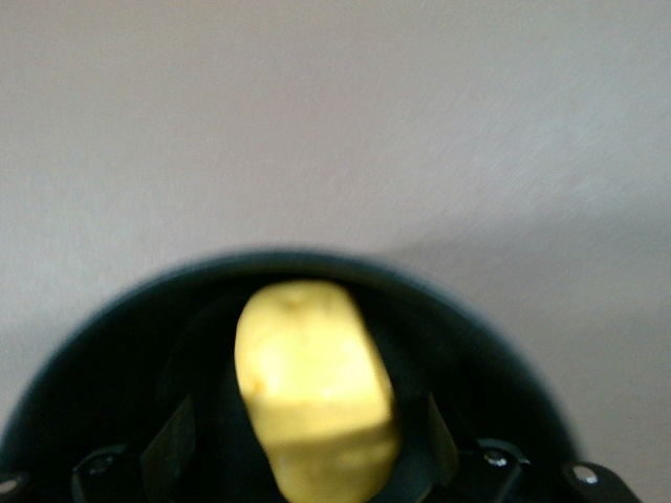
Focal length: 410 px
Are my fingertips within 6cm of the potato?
Yes.
